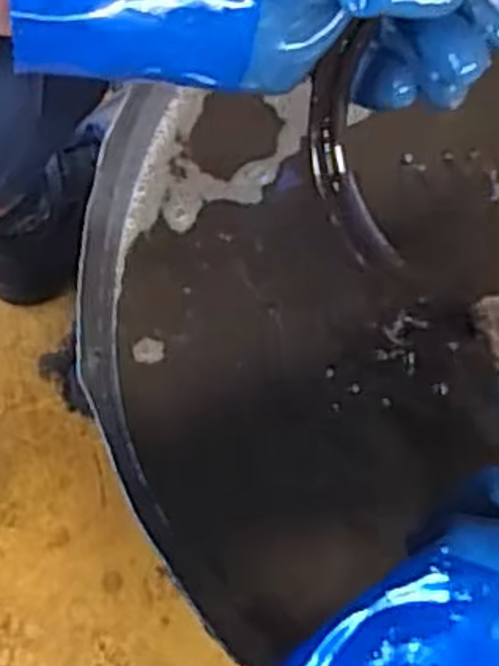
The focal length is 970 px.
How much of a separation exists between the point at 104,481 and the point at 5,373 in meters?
0.13

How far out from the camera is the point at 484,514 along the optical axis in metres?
0.41

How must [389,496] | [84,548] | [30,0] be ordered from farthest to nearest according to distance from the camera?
[84,548] > [389,496] > [30,0]

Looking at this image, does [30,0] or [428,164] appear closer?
[30,0]

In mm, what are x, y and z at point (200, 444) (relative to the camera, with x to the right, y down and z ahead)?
(-27, 61, 536)

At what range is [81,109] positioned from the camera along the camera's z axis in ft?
2.24

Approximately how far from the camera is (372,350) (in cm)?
53.4

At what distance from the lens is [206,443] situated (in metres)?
0.54

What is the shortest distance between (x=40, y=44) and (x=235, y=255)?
179 millimetres

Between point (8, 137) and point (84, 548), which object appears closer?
point (8, 137)

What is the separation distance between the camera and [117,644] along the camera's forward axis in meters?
0.79

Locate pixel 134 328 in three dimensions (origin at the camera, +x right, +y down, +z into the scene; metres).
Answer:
(-0.064, -0.003, 0.542)

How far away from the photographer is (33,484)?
2.692 feet

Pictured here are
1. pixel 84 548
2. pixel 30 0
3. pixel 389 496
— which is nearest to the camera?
pixel 30 0

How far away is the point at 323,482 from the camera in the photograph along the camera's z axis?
528mm

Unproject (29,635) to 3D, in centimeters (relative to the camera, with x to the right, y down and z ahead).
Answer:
(-17.9, 24.5, 79.4)

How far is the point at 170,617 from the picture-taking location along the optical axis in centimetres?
78.7

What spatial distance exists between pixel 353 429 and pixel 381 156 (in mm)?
157

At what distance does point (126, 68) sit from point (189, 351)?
174mm

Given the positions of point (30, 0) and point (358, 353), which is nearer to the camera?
point (30, 0)

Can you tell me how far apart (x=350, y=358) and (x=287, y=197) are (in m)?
0.10

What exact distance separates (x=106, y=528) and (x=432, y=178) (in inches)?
16.32

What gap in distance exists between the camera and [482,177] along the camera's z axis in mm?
558
